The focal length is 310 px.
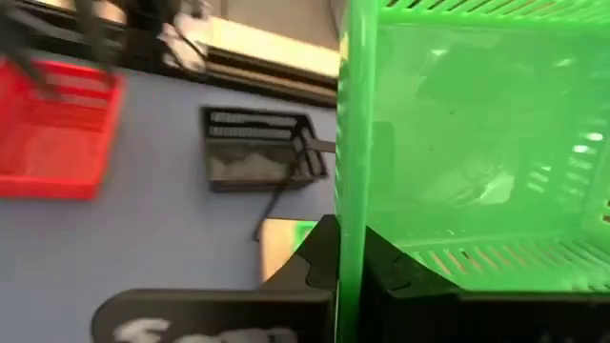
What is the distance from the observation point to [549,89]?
6.96 inches

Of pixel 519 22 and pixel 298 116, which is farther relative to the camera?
pixel 298 116

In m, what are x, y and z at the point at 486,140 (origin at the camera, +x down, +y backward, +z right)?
(-0.018, -0.179, 0.104)

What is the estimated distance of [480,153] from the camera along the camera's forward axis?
180mm

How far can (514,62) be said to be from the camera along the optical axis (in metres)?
0.169

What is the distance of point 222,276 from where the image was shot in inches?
12.89

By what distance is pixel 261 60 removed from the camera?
520 millimetres

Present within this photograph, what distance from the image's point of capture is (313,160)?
425 mm

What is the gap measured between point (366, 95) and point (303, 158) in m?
0.373

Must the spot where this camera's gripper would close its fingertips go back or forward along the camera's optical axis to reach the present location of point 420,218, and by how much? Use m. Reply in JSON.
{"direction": "forward", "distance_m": 0.075}

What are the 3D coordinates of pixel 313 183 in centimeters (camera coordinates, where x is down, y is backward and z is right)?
(1.7, -43.9, 0.7)

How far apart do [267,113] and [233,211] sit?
13.7cm

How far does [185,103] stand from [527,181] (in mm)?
407

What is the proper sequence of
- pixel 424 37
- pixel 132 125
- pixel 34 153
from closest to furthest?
pixel 424 37, pixel 34 153, pixel 132 125

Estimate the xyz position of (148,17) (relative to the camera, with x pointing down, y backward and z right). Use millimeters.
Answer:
(-193, -385, -201)

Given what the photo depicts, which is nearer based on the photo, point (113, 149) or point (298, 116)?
point (113, 149)

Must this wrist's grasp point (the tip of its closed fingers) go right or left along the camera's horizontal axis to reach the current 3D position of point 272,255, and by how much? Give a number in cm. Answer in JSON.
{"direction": "left", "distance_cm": 4.7}

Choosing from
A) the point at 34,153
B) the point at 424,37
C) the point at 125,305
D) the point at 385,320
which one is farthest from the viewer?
the point at 34,153

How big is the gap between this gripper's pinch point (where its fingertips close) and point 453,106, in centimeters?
10.7

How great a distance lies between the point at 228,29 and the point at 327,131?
26.8 cm

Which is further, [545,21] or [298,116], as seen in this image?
[298,116]

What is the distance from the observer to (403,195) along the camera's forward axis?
0.584 ft

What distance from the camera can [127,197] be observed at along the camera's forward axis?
0.333 meters

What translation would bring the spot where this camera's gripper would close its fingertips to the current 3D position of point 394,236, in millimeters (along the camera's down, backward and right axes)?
(20, -74, 40)

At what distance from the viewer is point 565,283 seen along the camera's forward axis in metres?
0.174

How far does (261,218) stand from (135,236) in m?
0.137

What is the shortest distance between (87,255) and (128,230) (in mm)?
41
